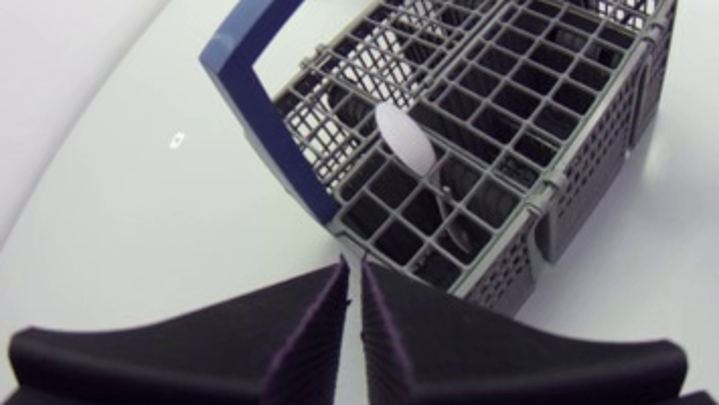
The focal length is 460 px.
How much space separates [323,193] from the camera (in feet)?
0.642

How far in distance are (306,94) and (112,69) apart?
539 millimetres

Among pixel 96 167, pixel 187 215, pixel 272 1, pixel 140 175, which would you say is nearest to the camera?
pixel 272 1

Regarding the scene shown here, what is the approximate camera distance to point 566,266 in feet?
0.849

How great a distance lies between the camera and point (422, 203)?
0.190 m

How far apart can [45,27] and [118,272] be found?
38.9 centimetres

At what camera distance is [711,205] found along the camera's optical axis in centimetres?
23.2

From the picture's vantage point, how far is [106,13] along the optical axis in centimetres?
57.7

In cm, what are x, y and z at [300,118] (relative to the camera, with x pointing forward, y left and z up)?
(23.4, 3.1, 4.3)

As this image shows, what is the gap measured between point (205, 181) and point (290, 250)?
0.128 meters

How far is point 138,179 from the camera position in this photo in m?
0.456

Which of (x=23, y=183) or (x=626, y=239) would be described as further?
(x=23, y=183)

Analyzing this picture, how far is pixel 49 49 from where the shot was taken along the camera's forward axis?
0.524 m

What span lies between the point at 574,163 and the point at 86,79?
2.200 ft

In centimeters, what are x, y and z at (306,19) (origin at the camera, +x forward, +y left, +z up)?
(47.0, 5.8, 19.9)

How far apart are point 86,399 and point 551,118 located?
189mm

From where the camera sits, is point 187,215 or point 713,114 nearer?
point 713,114

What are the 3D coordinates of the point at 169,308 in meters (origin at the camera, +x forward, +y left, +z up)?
(0.360, 0.160, -0.093)

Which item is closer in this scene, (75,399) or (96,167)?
(75,399)

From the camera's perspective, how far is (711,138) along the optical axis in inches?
9.73

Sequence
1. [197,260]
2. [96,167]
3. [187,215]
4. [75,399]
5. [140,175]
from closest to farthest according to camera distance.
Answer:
[75,399]
[197,260]
[187,215]
[140,175]
[96,167]

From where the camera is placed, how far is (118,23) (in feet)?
1.970

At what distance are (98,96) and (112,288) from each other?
33.9cm
